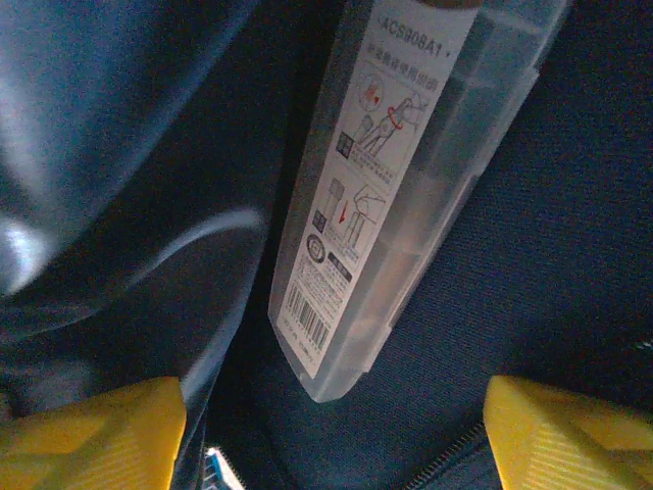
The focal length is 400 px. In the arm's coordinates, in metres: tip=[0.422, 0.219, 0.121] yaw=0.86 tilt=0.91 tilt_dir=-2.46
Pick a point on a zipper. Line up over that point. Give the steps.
Zipper: pixel (430, 474)
Going straight down, the gripper lands at: (416, 353)
Gap right in the picture ≈ 0.008 m
Gap up in the picture ≈ -0.037 m
Picture right, in the arm's axes = (cos(yaw), sin(yaw)) = (cos(0.86), sin(0.86)) = (0.652, 0.758)
Picture up, in the arm's axes = (-sin(yaw), cos(yaw)) = (-0.758, 0.652)
Move = gap right × picture right + gap up × picture up = 0.008 × (0.652, 0.758) + (-0.037) × (-0.758, 0.652) = (0.033, -0.018) m
Target = tip + move = (0.422, 0.219) + (0.033, -0.018) = (0.455, 0.201) m
Length of the move = √(0.033² + (-0.018)²) = 0.038 m
Lined up before moving (within 0.02 m)? 0.038 ≥ 0.02, so no
